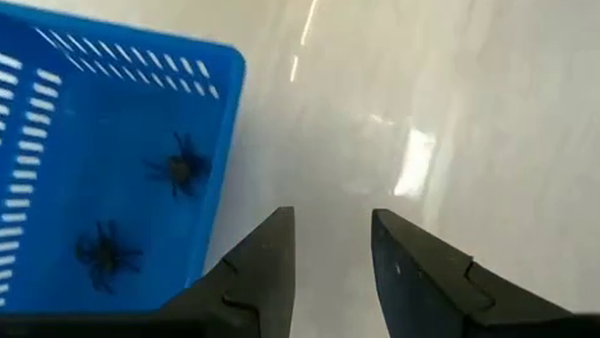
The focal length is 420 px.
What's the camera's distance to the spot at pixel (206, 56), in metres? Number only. 0.16
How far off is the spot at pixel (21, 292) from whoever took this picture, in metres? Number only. 0.21
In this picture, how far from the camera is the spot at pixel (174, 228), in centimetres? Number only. 21
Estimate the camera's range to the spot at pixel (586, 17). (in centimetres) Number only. 21
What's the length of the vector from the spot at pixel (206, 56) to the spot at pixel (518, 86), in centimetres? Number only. 16
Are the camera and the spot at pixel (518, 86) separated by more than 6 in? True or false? True
